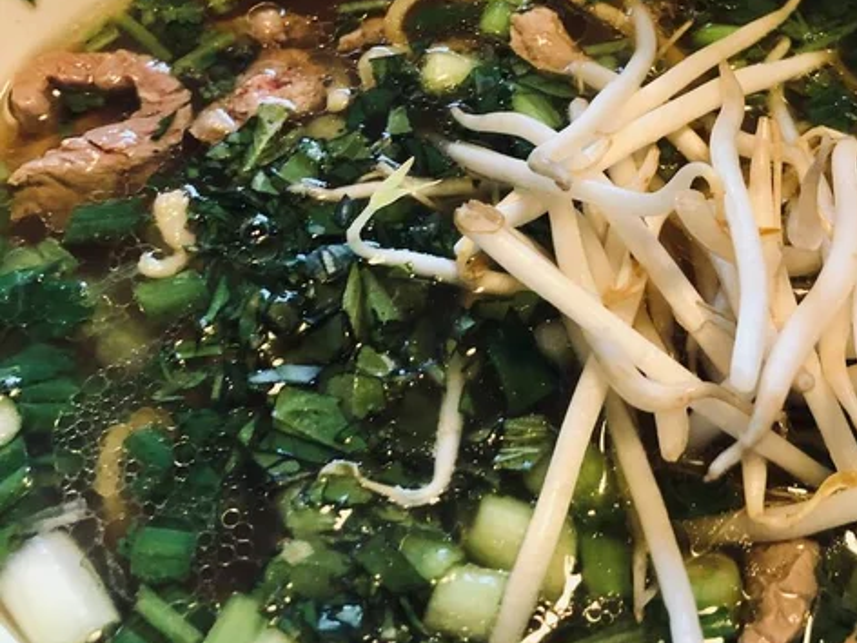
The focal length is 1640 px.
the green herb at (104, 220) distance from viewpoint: 13.1 inches
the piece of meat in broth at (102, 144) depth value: 13.6 inches
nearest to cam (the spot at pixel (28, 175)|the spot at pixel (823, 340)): the spot at pixel (823, 340)
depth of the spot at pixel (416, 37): 14.5 inches
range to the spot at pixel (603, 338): 11.2 inches
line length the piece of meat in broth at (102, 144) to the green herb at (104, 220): 0.8 inches
